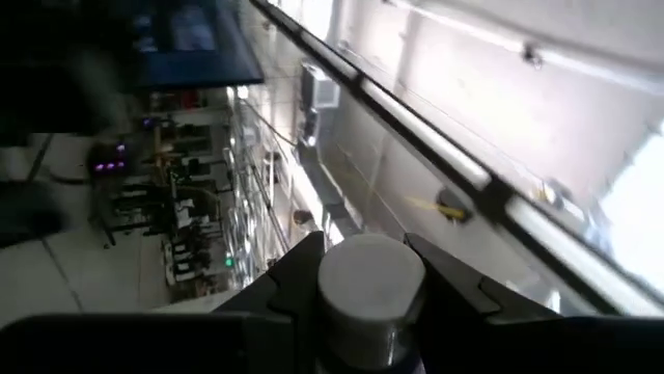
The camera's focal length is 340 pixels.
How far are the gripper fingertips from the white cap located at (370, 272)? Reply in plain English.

From the fingertips, the distance to the white cap comes to 2.5 centimetres.

